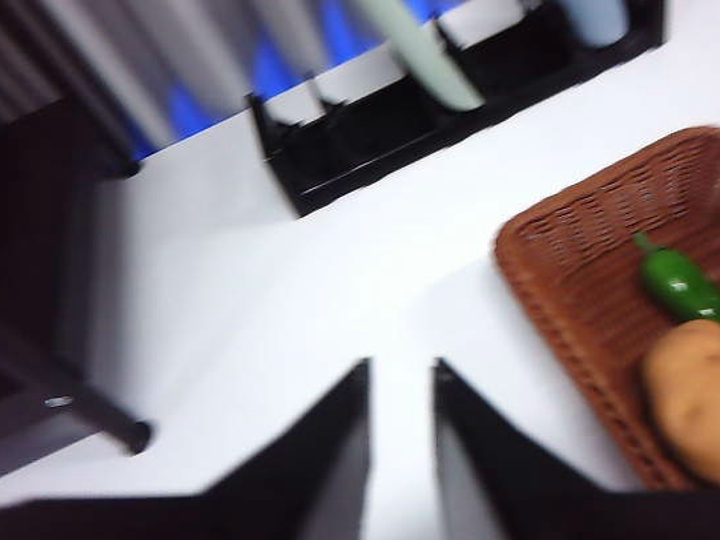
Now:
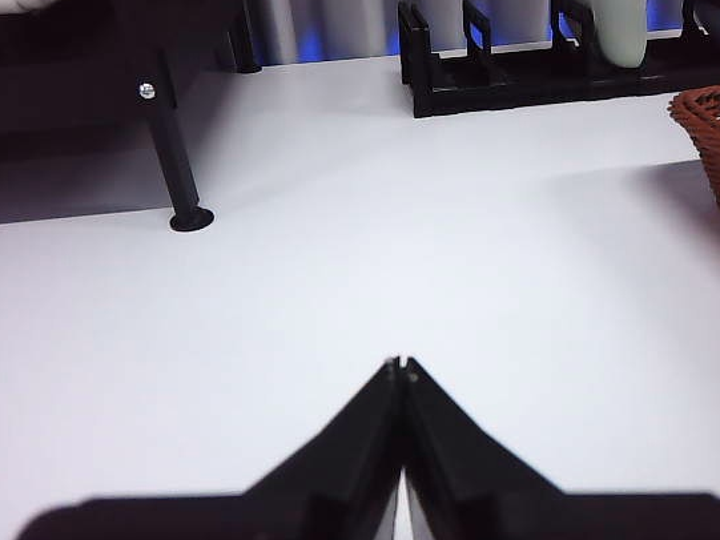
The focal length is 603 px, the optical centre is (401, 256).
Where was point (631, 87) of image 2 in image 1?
[482, 118]
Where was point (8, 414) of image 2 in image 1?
out of view
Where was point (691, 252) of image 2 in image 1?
[532, 368]
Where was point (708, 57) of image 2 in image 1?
[546, 64]
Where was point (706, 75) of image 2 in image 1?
[546, 86]
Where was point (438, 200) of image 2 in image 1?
[331, 343]
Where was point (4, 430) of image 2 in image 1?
out of view
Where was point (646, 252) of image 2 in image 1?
[498, 377]
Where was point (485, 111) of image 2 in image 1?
[356, 187]
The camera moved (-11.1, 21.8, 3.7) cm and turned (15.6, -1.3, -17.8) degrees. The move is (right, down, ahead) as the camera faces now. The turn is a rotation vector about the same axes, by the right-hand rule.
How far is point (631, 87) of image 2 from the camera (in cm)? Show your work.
In image 1: (482, 118)
Lens distortion: small
With the camera's turn undone = (482, 118) rotated by (-15.6, 1.3, 17.8) degrees = (507, 315)
Disparity in y = 315 − 87 = 228 px
Pixels from centre = 315 − 256 = 59 px
Depth = (focal length × move down − pixels from centre × move ahead) / disparity = (603 × 21.8 − 59 × 3.7) / 228 = (13145.4 − 218.3) / 228 = 12927.1 / 228 = 56.7 cm
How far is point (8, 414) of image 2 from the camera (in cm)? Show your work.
In image 1: out of view, so can't triangulate
Depth by eye ≈ 26.9 cm
